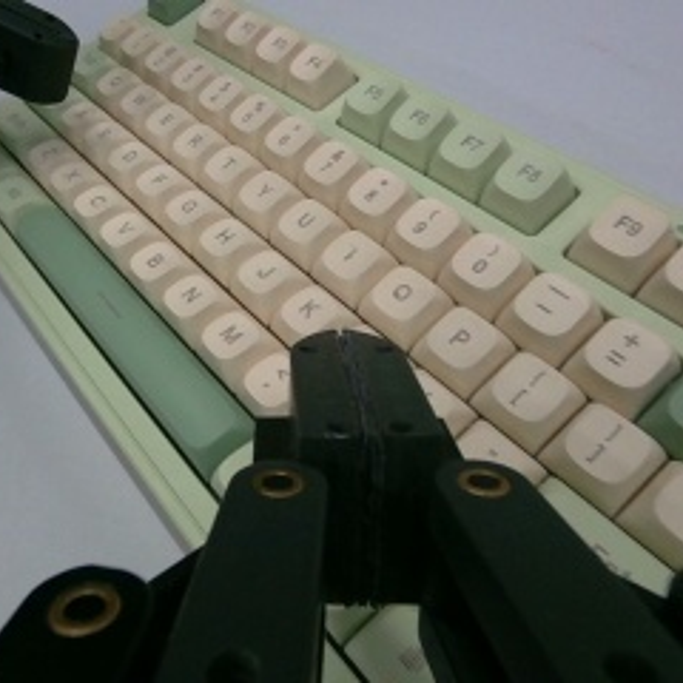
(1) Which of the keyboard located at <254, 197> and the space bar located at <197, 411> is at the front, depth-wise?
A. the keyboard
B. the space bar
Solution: B
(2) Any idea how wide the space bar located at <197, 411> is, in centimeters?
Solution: 1.7 cm
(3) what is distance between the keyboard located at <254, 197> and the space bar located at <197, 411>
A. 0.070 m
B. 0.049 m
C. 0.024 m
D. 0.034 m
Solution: A
